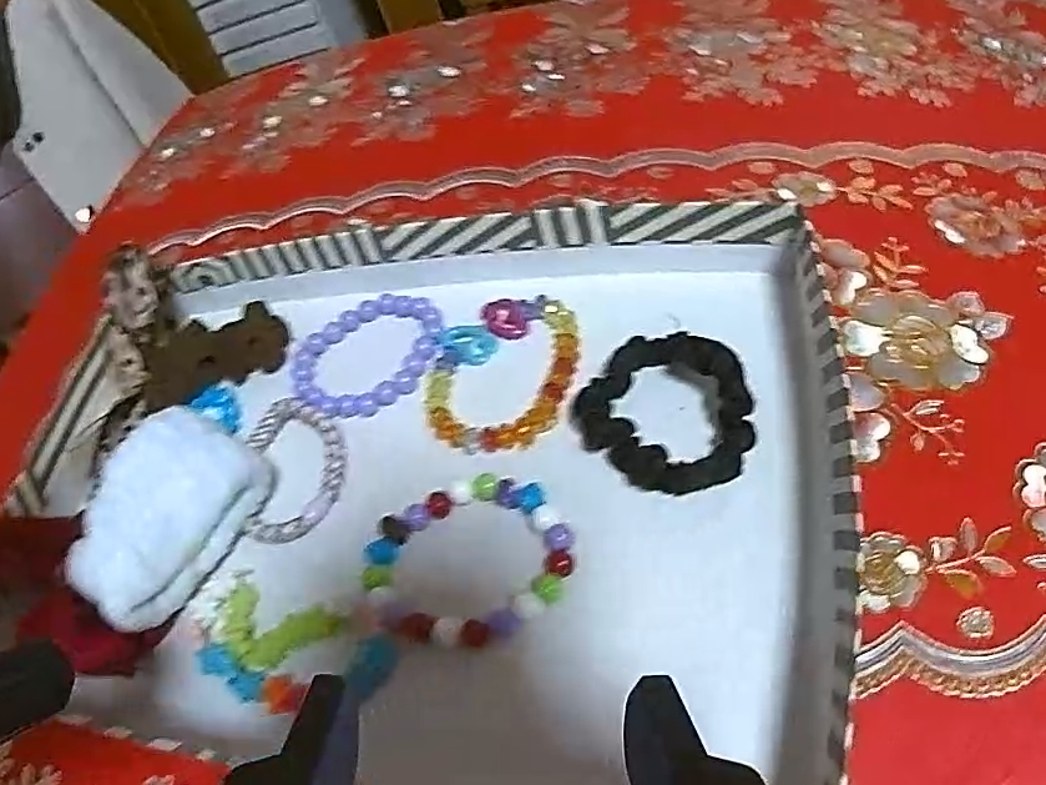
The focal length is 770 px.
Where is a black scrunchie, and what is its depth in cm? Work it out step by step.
Position in the image: (682, 352)
Endpoints: (584, 442), (747, 388)
Size in the image = sqrt((747 - 584)**2 + (442 - 388)**2) = 172 px
Physical size ~ 6.0 cm
Depth = focal length * physical size / size in the image = 770 * 6.0 / 172 = 26.9 cm
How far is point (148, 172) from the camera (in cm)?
53.1
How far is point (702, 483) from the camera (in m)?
0.246
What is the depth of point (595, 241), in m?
0.301
